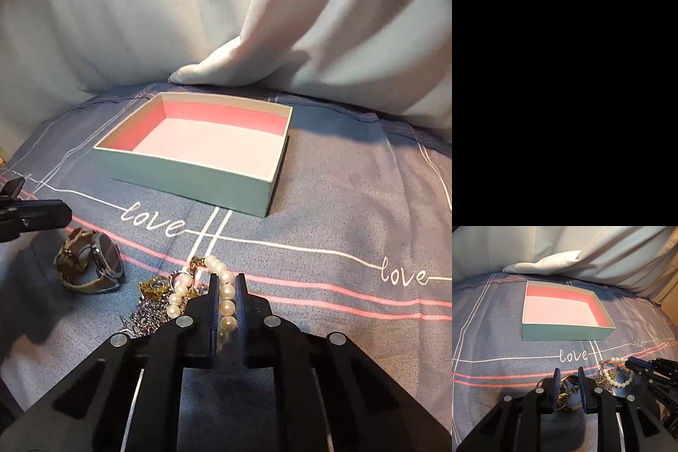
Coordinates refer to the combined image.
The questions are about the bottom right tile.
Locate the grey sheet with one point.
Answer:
(482, 330)

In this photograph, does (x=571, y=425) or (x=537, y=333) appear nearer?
(x=571, y=425)

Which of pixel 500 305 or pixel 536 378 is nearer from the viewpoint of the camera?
pixel 536 378

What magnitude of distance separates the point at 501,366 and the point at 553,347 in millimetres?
104

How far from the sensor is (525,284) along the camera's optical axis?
305mm

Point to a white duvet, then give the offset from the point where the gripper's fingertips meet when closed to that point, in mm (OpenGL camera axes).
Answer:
(552, 266), offset (-45, 255, -133)

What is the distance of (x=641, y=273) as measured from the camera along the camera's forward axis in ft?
1.185

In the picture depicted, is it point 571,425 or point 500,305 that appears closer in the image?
point 571,425

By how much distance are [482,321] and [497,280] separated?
8.33 inches

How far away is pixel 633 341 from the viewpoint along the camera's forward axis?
0.286 m

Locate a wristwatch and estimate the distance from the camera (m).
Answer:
[562, 394], 0.140 m

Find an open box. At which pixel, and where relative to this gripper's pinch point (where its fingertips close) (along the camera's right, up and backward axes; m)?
[566, 332], offset (-0.003, 0.052, -0.071)

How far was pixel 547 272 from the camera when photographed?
31.2cm

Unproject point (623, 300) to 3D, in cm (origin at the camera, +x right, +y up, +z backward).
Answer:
(28.1, 18.7, -43.4)

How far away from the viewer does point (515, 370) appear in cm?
15.7

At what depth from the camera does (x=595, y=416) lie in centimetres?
13.9

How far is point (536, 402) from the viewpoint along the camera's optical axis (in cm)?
6.3

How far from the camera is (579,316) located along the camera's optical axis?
28.3 cm

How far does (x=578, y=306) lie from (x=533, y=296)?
0.447 feet

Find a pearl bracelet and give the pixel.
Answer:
(617, 360)

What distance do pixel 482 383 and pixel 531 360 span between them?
0.331 feet

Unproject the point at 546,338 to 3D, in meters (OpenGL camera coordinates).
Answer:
(-0.036, 0.001, -0.202)
